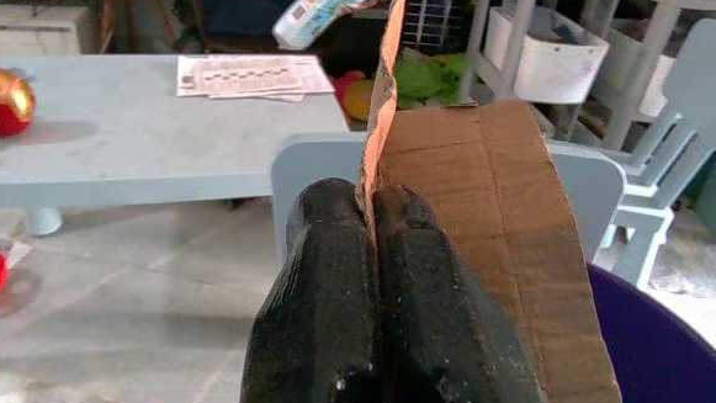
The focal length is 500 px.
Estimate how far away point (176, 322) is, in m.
1.086
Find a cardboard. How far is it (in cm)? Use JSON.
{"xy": [478, 162], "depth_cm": 15.0}
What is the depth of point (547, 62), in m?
1.284
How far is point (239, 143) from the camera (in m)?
0.844
